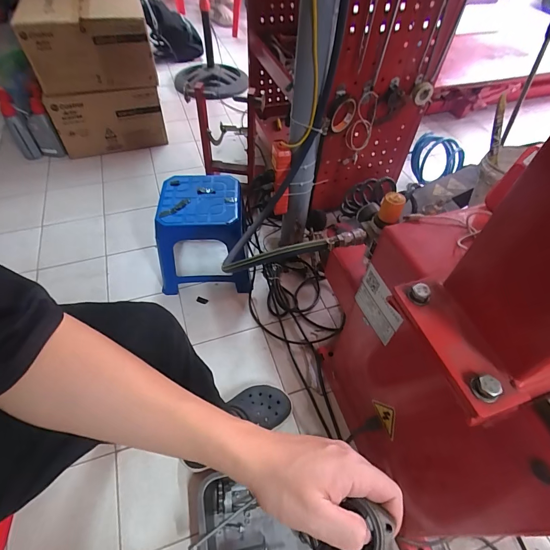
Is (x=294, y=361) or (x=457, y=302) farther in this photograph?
(x=294, y=361)

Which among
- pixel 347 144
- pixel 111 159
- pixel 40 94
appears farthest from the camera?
pixel 111 159

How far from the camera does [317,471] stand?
23.8 cm

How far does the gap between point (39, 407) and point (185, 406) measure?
0.115 metres

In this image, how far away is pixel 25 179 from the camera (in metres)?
1.444

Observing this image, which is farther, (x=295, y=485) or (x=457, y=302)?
(x=457, y=302)

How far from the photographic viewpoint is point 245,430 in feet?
0.895

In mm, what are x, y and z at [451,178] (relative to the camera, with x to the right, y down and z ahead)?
(450, -246, 848)

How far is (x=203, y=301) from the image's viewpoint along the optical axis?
1002 millimetres

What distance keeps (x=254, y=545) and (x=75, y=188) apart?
1364mm

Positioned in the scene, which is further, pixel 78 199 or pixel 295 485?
pixel 78 199

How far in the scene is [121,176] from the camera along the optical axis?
144.2 cm

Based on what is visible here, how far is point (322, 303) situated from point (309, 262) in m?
0.149

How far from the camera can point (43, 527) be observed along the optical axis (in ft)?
2.130

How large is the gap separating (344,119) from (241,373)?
738 mm

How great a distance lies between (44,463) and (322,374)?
0.635m

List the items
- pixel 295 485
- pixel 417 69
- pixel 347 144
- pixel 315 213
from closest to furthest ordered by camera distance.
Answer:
1. pixel 295 485
2. pixel 417 69
3. pixel 347 144
4. pixel 315 213

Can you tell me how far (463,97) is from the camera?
1.680 meters

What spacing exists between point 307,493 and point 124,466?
0.652 metres

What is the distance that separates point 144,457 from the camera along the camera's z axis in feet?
2.362

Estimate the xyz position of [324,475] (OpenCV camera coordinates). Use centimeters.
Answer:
(3.5, 14.2, 23.7)

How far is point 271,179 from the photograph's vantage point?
2.939ft

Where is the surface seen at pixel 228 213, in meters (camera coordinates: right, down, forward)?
(-0.122, -0.162, 0.877)
